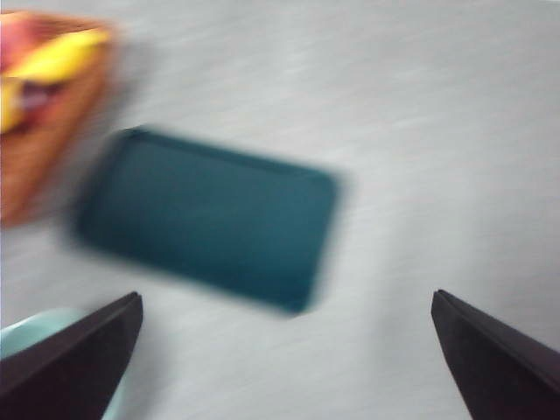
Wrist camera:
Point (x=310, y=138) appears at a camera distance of 44.8cm.
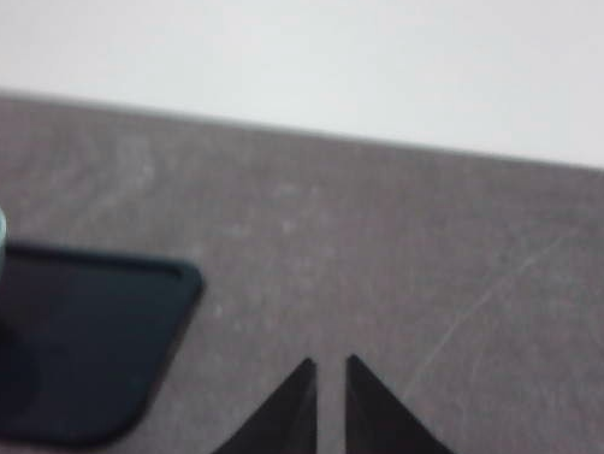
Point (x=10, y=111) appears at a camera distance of 67.4cm.
